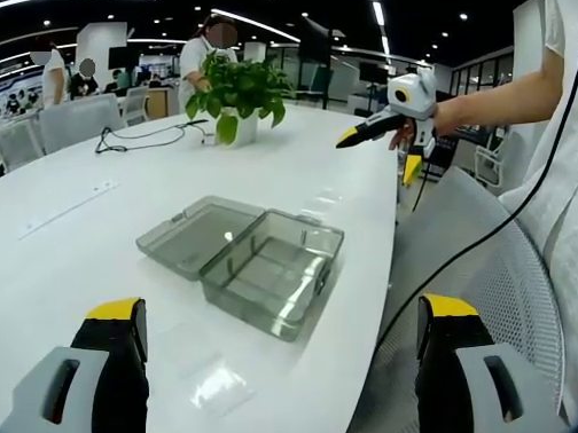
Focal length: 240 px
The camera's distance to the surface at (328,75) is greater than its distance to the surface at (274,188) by 138.5 cm.
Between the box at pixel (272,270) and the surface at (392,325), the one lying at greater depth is the box at pixel (272,270).
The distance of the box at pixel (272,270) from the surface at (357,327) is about 12.8 cm.
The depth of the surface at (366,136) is 39.5 cm.
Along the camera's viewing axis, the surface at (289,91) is 70.4 cm out.
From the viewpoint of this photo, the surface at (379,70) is 414.1 cm away.
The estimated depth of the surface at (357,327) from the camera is 24.0 cm.
